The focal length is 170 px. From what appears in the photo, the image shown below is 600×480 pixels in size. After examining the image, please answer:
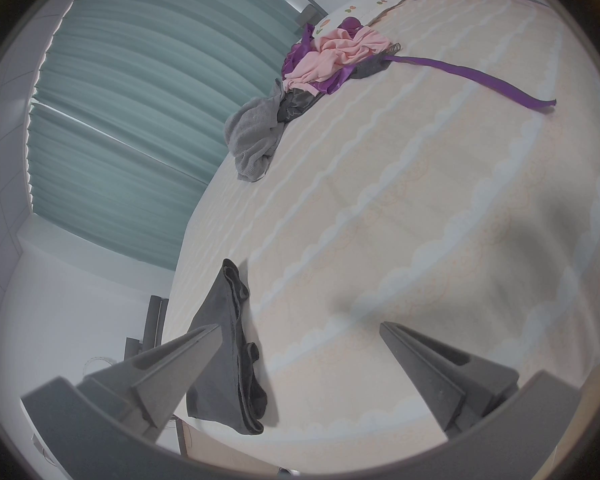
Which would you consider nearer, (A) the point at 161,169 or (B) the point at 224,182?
(B) the point at 224,182

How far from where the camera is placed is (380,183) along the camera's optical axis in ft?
0.478

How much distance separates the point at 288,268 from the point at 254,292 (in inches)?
2.78

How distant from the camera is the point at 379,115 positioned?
17.2cm

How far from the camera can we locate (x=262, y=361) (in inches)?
6.80

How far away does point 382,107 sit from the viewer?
0.564 feet

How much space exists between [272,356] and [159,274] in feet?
9.234

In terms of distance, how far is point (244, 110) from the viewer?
0.347 m

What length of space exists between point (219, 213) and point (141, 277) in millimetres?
2395

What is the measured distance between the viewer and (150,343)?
1.478 meters

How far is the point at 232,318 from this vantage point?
217 millimetres

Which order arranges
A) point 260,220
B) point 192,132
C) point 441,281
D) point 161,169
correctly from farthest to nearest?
point 161,169
point 192,132
point 260,220
point 441,281

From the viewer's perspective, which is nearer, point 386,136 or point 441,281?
point 441,281

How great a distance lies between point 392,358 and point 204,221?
82.7 centimetres

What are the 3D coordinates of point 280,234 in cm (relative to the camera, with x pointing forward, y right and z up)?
(23.2, -2.6, 0.8)

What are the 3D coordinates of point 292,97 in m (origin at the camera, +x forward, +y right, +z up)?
(0.351, -0.017, 0.345)

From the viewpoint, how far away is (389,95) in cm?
16.9

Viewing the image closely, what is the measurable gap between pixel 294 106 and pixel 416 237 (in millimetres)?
411

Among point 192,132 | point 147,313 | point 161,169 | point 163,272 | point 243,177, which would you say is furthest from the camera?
point 163,272

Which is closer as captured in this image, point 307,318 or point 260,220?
point 307,318

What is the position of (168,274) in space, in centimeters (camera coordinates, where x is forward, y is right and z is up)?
(219.2, -196.9, -52.1)

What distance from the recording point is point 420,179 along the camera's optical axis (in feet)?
0.389

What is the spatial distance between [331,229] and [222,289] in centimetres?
19.1
